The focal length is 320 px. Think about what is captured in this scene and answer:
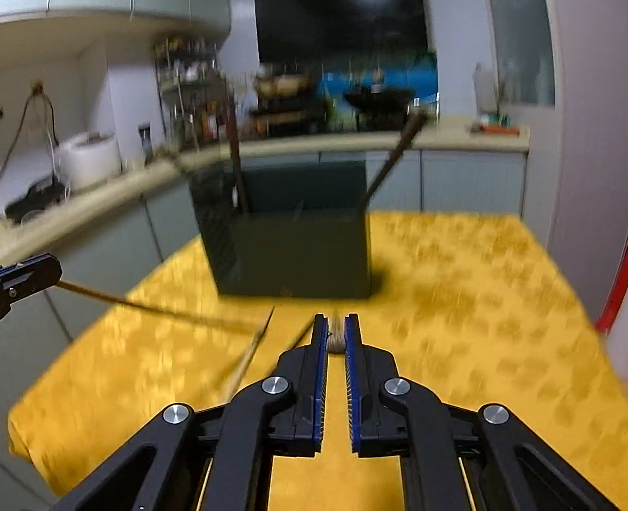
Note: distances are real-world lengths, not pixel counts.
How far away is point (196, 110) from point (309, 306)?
1.428 m

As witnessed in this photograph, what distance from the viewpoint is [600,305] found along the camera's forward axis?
730 millimetres

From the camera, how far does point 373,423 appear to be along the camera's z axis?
68 millimetres

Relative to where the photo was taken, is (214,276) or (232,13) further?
(232,13)

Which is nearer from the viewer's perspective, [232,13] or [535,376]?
[535,376]

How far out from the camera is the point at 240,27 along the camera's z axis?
1447 millimetres

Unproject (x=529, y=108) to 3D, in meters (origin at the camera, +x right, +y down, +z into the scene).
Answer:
(0.720, -0.498, 0.803)

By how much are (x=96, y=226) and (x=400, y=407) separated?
91.7 centimetres

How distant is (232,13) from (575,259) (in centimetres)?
204.3

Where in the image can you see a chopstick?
(159,310)

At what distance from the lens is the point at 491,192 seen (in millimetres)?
973

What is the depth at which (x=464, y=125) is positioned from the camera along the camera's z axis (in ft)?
4.053

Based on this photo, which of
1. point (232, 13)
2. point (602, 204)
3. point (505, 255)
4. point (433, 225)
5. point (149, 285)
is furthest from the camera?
point (232, 13)

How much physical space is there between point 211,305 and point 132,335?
121 millimetres

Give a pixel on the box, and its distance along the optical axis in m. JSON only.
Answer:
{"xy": [287, 251], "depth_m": 0.367}

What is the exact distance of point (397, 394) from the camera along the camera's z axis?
73mm

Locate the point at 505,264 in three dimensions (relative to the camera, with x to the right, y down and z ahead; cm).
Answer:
(28.0, 1.5, 40.4)

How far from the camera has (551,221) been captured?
70.2cm

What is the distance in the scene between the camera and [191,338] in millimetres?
355

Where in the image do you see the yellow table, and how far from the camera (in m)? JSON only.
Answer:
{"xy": [467, 297], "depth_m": 0.355}
